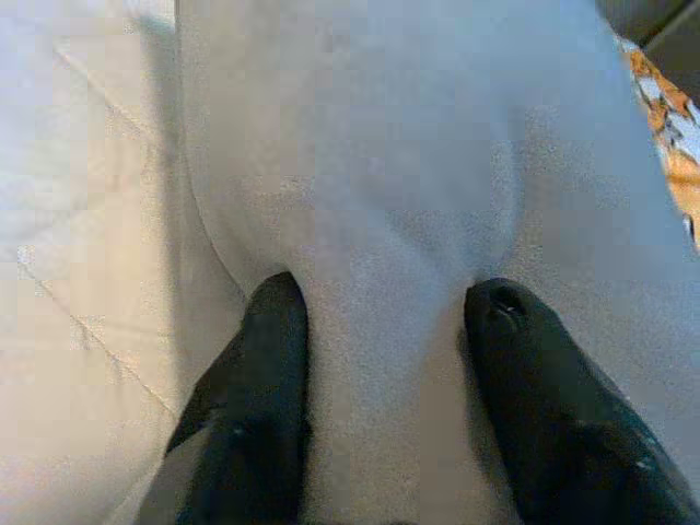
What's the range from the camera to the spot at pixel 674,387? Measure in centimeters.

Approximately 9.5 centimeters

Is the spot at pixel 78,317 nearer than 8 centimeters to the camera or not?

No

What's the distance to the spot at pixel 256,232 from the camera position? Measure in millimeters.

Approximately 89 millimeters

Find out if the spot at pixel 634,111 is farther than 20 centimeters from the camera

No

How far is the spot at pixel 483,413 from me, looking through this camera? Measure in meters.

Approximately 0.083 meters

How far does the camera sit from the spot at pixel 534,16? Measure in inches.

Approximately 4.5 inches

